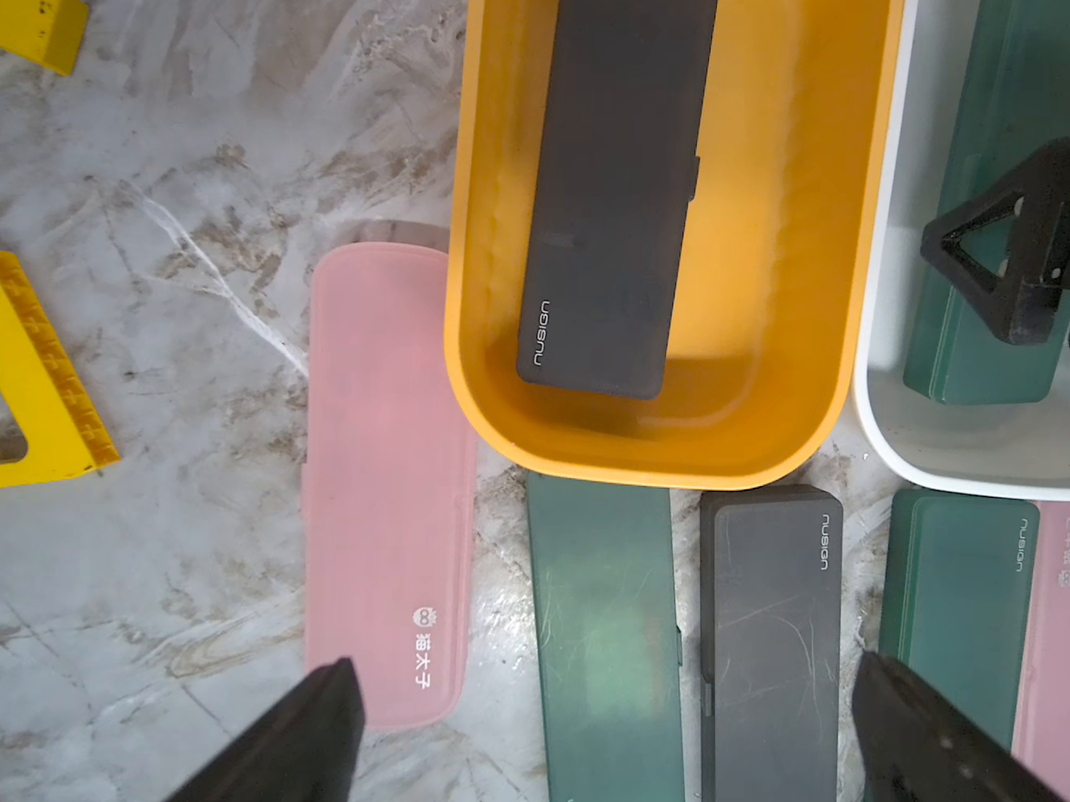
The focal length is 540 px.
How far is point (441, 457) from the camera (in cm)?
25.6
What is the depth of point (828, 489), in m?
0.293
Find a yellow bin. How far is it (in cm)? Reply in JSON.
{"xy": [741, 416], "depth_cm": 26.6}
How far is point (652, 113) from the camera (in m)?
0.232
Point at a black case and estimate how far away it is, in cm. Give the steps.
Position in the image: (619, 163)
Edges: (542, 137), (695, 156)
Apparent size = √((695 − 542)² + (156 − 137)²) = 154 px
Physical size ≈ 6.7 cm
Depth = focal length × physical size ÷ apparent size = 540 × 6.7 ÷ 154 = 23.5 cm
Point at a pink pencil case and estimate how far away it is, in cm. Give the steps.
Position in the image: (390, 469)
Edges: (378, 729), (399, 244)
Apparent size = √((399 − 378)² + (729 − 244)²) = 485 px
Physical size ≈ 21.5 cm
Depth = focal length × physical size ÷ apparent size = 540 × 21.5 ÷ 485 = 23.9 cm
